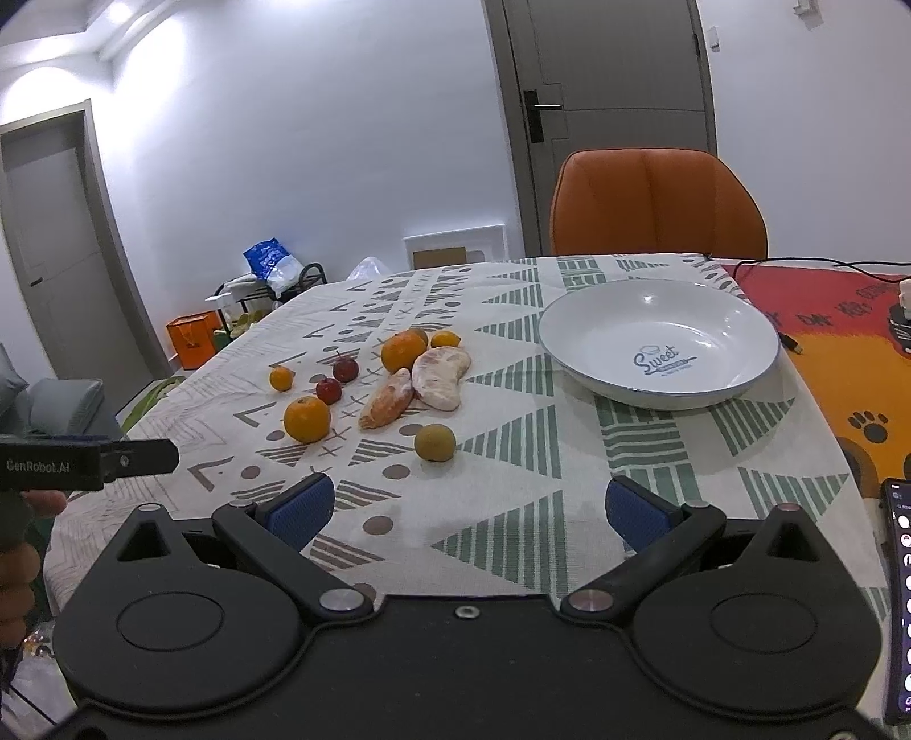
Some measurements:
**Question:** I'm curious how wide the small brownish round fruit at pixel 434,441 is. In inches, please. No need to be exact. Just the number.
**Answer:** 1

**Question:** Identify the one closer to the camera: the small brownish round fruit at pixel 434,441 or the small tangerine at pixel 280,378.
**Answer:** small brownish round fruit

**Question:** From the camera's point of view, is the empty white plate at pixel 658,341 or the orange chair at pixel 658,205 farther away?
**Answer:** orange chair

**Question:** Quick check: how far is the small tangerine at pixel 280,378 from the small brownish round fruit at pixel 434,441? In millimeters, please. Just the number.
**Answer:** 217

